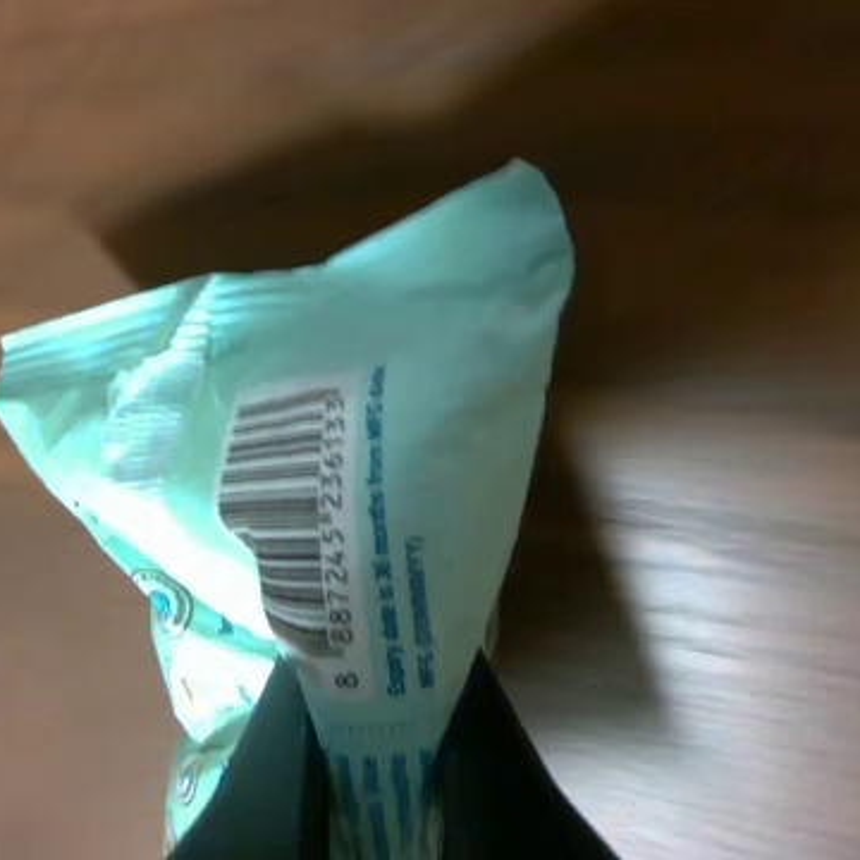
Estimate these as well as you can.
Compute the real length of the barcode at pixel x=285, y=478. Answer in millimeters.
roughly 28 mm
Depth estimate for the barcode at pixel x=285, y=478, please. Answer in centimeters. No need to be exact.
roughly 8 cm
